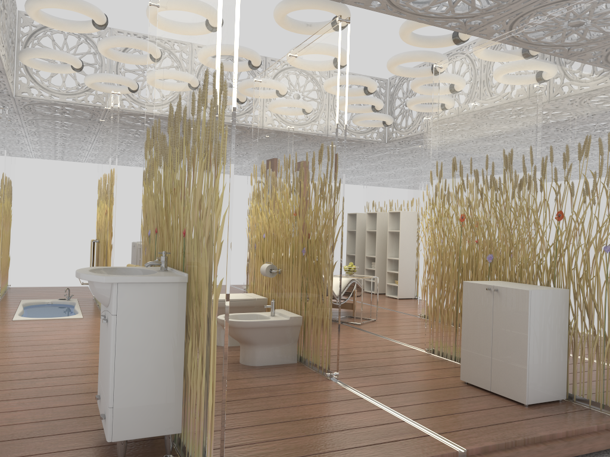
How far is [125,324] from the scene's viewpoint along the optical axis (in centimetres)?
224

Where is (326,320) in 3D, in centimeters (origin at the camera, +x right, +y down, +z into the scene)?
(16, 66, 379)

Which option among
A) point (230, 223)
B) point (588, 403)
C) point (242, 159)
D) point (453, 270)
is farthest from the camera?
point (242, 159)

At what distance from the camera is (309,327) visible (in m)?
4.05

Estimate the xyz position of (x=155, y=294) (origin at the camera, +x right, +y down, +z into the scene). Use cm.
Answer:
(-65, 29, 229)

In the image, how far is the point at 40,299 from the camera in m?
7.39

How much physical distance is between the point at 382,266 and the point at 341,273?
5791 mm

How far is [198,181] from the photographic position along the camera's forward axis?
2.22m

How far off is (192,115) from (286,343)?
2.33m

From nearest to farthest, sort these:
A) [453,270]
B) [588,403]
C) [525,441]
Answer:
[525,441], [588,403], [453,270]

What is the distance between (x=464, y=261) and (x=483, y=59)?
1630 millimetres

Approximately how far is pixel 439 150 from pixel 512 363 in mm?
2016

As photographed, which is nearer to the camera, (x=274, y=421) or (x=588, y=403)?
(x=274, y=421)

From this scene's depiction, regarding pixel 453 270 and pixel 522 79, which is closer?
pixel 522 79

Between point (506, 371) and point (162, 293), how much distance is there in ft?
7.60

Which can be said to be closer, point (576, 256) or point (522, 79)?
point (576, 256)

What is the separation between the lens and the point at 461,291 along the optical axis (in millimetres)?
4343

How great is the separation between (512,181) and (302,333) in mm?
1963

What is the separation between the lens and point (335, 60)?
381cm

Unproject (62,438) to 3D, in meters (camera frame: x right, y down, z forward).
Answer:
(-1.17, 1.02, 2.55)

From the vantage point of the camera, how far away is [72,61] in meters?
6.38

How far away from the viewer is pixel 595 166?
330cm

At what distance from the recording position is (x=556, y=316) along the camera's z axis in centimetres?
338
